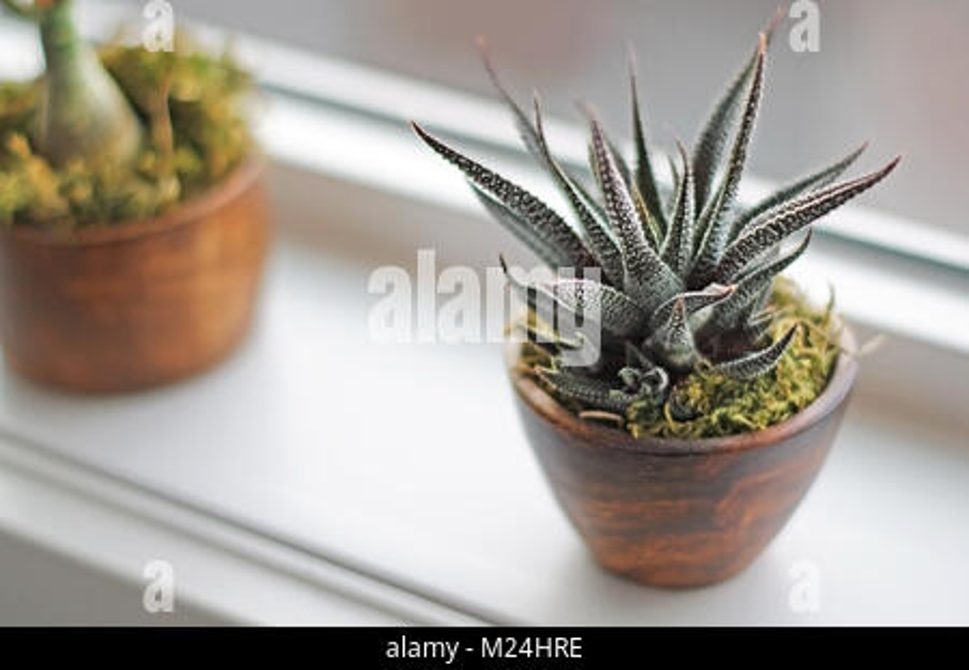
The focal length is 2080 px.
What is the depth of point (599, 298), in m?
0.521
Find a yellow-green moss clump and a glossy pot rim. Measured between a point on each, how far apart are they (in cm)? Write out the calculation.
Yellow-green moss clump: at (735, 395), depth ≈ 53.8 cm
Glossy pot rim: at (677, 444), depth ≈ 52.6 cm
Difference across the image ≈ 2.0 cm
Depth difference = 53.8 - 52.6 = 1.2 cm
Total distance = sqrt(difference across the image^2 + depth difference^2) = sqrt(2.0^2 + 1.2^2) = 2.3 cm
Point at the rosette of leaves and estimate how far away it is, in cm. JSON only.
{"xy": [659, 250], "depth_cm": 53.7}
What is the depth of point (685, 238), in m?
0.532
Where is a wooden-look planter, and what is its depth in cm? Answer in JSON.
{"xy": [679, 485], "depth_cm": 53.2}
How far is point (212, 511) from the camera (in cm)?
61.6
